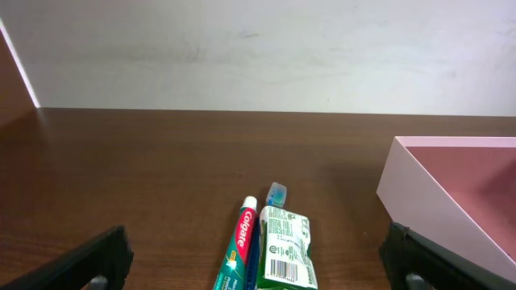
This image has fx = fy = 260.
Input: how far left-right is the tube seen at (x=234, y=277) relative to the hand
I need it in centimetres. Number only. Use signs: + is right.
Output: -2.3
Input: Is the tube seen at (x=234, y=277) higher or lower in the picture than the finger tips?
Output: lower
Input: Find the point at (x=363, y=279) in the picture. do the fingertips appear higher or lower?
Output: higher
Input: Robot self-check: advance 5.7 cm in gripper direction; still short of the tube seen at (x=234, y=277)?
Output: yes
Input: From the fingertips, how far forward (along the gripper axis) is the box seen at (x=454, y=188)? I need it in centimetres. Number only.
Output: 23.8
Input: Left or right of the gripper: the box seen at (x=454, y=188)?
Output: right
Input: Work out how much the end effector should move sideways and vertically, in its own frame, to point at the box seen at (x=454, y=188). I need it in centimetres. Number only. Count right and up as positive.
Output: (28.1, -14.6)
